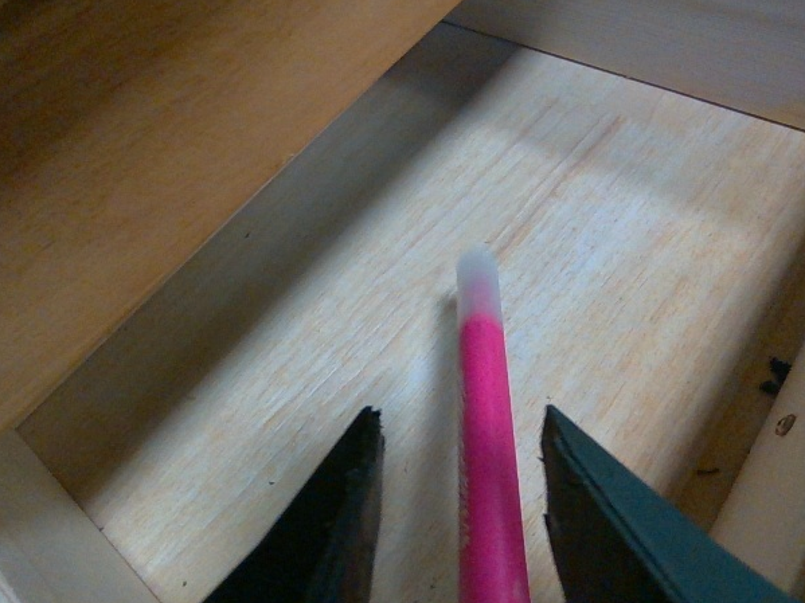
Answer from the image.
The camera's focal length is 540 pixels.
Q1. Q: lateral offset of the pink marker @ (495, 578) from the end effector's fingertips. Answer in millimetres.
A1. 10 right

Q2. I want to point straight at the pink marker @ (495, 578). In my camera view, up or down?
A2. down

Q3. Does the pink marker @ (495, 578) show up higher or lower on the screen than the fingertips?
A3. lower

